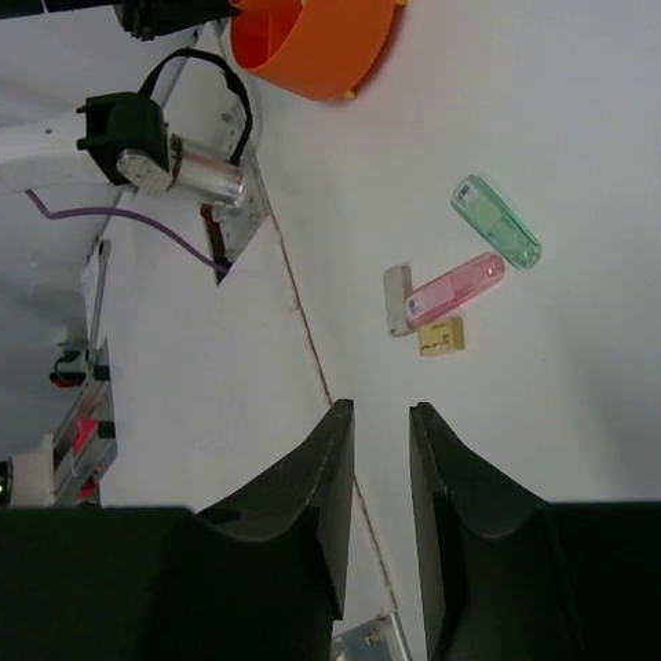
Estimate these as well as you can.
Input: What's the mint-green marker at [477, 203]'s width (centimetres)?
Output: 2.5 cm.
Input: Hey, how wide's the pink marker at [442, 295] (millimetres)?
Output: 25 mm.
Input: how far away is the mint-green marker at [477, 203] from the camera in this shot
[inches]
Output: 14.7 in.
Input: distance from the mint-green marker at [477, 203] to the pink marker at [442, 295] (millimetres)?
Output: 68 mm.
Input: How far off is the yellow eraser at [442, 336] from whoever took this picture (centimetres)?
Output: 38.4 cm.
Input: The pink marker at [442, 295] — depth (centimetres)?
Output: 38.8 cm.
